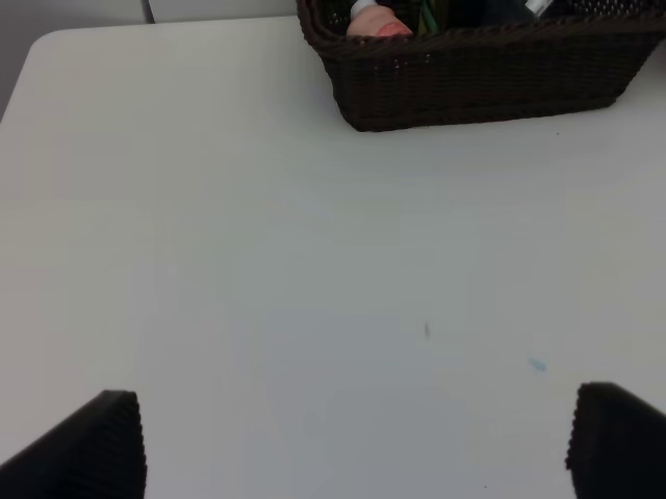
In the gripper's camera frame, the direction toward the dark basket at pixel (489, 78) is up.
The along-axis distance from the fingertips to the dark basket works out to 37.9 centimeters.
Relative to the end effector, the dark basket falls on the right.
